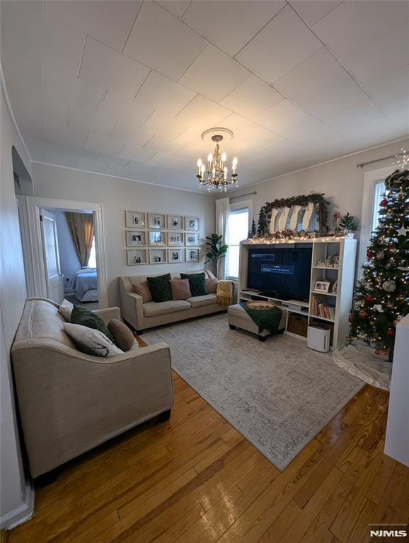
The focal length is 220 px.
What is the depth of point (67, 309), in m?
2.050
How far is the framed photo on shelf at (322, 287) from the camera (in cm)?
298.2
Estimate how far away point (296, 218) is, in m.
3.467
